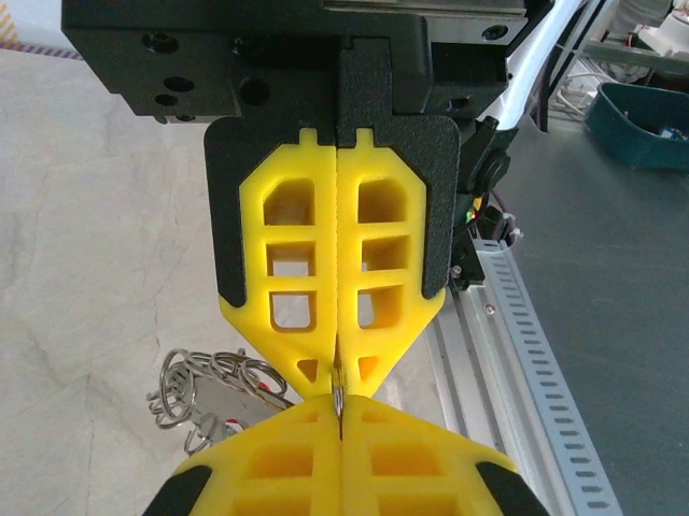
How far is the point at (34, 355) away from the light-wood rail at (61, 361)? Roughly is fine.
No light-wood rail in view, so I can't say.
